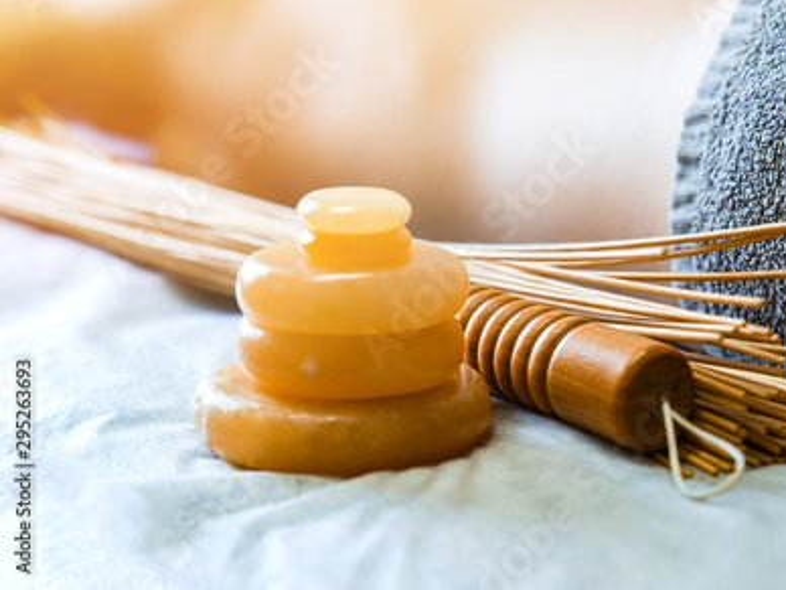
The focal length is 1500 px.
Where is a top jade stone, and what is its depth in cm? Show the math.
Pixel: (353, 209)
Endpoints: (296, 209), (410, 209)
Span in pixels = 410 - 296 = 114 px
Actual span ≈ 3.2 cm
Depth = focal length * actual span / span in pixels = 1500 * 3.2 / 114 = 42.1 cm
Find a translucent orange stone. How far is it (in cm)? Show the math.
Pixel: (339, 426)
Endpoints: (195, 424), (487, 424)
Span in pixels = 487 - 195 = 292 px
Actual span ≈ 8.3 cm
Depth = focal length * actual span / span in pixels = 1500 * 8.3 / 292 = 42.6 cm
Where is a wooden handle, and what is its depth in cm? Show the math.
Pixel: (576, 367)
Endpoints: (458, 319), (689, 412)
Span in pixels = sqrt((689 - 458)^2 + (412 - 319)^2) = 249 px
Actual span ≈ 7.3 cm
Depth = focal length * actual span / span in pixels = 1500 * 7.3 / 249 = 44.0 cm
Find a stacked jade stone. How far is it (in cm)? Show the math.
Pixel: (347, 347)
Endpoints: (288, 471), (410, 207)
Span in pixels = sqrt((410 - 288)^2 + (471 - 207)^2) = 291 px
Actual span ≈ 8.3 cm
Depth = focal length * actual span / span in pixels = 1500 * 8.3 / 291 = 42.8 cm
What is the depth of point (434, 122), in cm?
63.9
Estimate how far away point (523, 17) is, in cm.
63.1
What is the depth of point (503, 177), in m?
0.607
